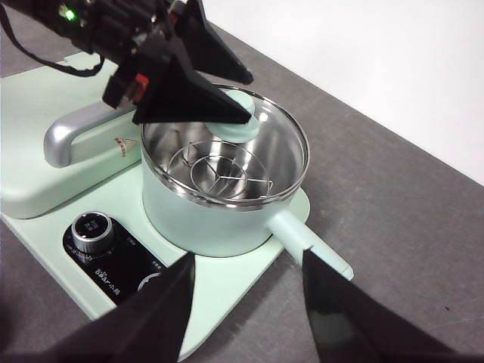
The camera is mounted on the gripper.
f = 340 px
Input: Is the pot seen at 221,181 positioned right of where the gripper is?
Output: Nope
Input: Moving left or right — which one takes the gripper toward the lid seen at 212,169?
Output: Left
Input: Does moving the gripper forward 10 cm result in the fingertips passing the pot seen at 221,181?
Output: Nope
